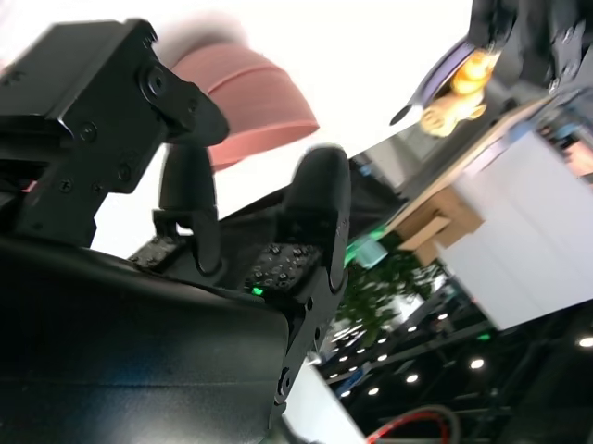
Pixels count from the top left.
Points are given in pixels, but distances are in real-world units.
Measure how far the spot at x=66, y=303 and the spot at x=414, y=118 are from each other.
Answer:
0.876m
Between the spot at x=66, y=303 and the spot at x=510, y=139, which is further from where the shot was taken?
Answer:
the spot at x=510, y=139
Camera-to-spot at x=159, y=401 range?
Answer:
0.064m
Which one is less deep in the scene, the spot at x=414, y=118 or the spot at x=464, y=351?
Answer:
the spot at x=414, y=118
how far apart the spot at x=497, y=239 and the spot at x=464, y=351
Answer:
2.913m
